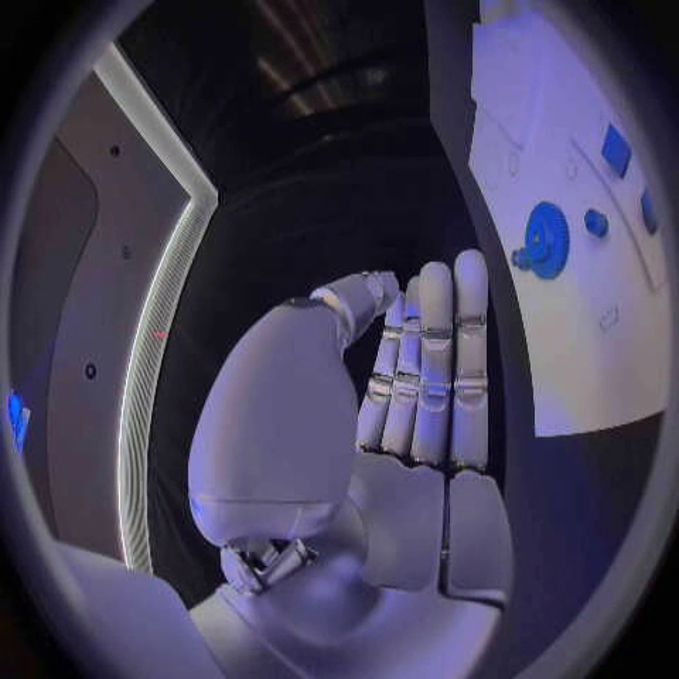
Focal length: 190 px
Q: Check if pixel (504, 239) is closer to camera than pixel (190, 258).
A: Yes
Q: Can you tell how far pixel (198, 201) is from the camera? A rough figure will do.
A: Roughly 4 ft from the viewpoint.
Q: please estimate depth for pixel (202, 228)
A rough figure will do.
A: The depth is 4 ft.
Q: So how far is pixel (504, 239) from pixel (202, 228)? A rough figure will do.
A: About 6 ft.
